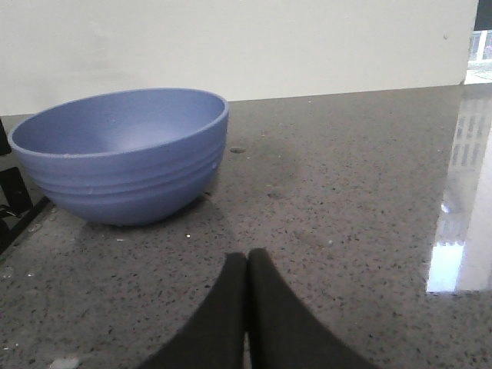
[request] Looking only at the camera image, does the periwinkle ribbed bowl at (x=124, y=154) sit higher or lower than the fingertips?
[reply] higher
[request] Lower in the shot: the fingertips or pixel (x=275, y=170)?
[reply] the fingertips
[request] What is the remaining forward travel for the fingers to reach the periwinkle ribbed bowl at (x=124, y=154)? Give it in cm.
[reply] 10
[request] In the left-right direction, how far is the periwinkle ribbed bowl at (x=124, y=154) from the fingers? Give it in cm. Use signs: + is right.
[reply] -7
